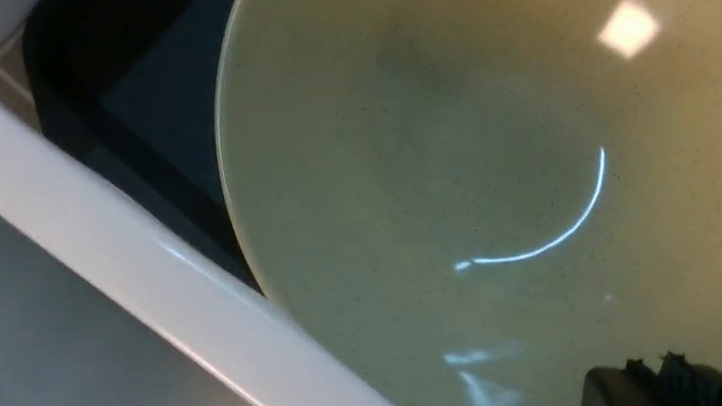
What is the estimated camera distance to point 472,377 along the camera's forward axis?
26.7cm

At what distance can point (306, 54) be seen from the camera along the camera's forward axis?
27.4 cm

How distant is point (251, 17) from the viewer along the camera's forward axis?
0.824ft

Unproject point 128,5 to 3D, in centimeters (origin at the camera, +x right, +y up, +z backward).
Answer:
(-10.3, 8.8, -33.8)

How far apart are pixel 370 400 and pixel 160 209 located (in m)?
0.153

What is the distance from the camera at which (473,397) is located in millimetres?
257

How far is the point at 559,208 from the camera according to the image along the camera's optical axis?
1.041 feet

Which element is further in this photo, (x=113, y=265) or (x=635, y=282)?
(x=635, y=282)

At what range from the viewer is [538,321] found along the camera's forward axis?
293mm

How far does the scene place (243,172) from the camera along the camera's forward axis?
0.821 feet

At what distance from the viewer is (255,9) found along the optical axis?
0.252m

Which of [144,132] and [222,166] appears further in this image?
[144,132]

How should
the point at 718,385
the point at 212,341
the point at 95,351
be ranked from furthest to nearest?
the point at 95,351, the point at 212,341, the point at 718,385

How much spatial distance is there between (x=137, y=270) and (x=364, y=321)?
107 millimetres

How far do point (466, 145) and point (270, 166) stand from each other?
99 millimetres

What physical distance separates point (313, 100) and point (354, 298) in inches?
2.96

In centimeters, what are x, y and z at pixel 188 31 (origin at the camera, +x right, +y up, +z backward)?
(-7.6, 7.6, -33.6)

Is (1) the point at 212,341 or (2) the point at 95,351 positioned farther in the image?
(2) the point at 95,351

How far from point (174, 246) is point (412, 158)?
154 millimetres

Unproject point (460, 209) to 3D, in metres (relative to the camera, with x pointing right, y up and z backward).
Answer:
(0.042, -0.003, -0.316)

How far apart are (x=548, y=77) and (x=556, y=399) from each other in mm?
141

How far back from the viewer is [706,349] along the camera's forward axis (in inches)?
10.02

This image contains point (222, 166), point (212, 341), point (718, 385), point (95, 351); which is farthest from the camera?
point (95, 351)
